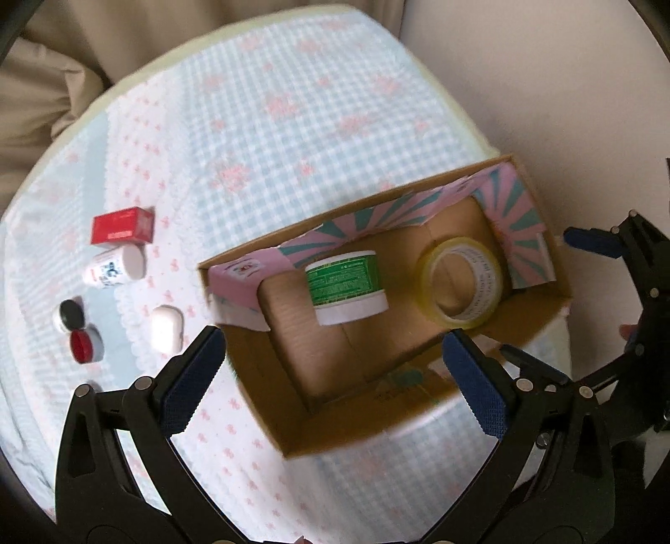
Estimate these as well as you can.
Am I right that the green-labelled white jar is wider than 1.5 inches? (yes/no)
Yes.
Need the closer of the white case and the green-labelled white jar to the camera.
Going with the green-labelled white jar.
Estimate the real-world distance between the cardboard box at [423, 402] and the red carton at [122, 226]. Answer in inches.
Around 12.7 inches, point to point.
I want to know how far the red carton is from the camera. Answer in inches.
The red carton sits about 8.1 inches away.
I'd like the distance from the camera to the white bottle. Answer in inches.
Roughly 8.2 inches from the viewpoint.
